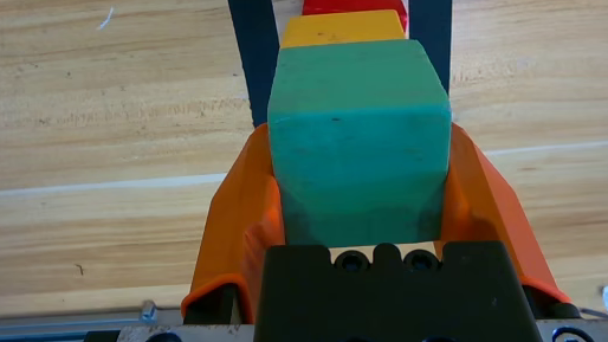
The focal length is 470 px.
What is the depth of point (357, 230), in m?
0.120
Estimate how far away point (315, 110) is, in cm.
10.5
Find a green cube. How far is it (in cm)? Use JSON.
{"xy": [357, 144], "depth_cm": 10.8}
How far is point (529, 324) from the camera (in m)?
0.067
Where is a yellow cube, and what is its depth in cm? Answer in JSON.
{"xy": [342, 28], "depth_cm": 15.7}
